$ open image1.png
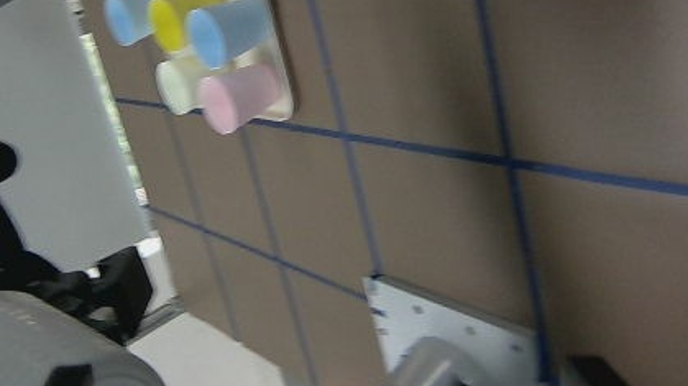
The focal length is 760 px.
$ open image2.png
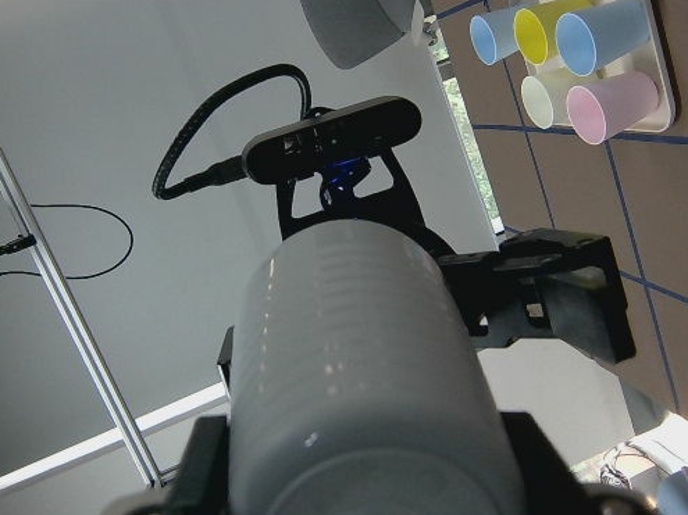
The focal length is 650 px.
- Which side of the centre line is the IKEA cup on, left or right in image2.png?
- right
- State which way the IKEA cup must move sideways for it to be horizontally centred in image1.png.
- right
